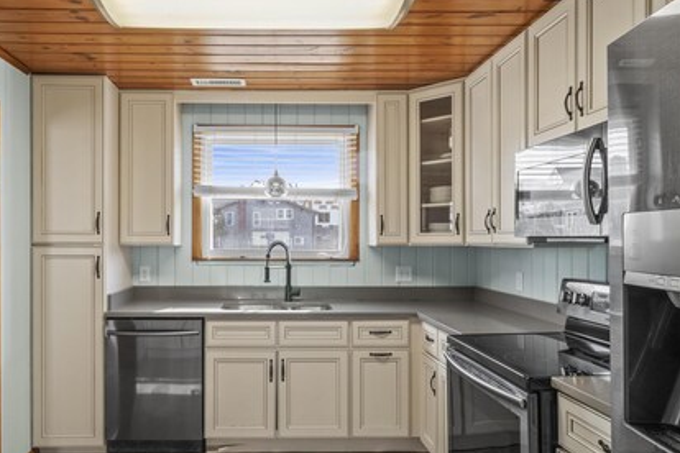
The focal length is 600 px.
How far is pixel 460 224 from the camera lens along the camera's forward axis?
3.58 m

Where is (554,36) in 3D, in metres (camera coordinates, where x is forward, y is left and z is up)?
(2.56, -0.86, 0.76)

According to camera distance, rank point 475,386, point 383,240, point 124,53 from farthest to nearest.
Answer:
point 383,240 → point 124,53 → point 475,386

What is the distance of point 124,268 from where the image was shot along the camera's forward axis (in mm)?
3793

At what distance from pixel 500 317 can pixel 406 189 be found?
0.99 metres

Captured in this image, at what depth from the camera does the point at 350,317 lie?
357 cm

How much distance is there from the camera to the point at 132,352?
3388 millimetres

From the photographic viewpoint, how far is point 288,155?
420cm

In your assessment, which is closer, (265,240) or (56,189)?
(56,189)

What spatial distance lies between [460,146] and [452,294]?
1.11 m

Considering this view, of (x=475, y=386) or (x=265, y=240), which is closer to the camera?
(x=475, y=386)

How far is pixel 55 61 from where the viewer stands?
319 cm

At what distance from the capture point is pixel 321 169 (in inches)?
166

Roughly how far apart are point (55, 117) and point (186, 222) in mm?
1084

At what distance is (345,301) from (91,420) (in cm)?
176

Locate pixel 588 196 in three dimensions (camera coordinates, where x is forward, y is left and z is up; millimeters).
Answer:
(1884, -731, 89)

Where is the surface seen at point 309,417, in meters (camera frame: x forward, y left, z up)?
(3.53, 0.18, -1.12)

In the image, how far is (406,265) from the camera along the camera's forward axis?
4.21 meters

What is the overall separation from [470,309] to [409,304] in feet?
1.34

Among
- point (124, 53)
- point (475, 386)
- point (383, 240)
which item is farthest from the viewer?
point (383, 240)

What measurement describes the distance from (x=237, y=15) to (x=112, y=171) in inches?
60.9

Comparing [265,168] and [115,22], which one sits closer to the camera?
[115,22]

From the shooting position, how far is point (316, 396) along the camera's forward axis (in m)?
3.54
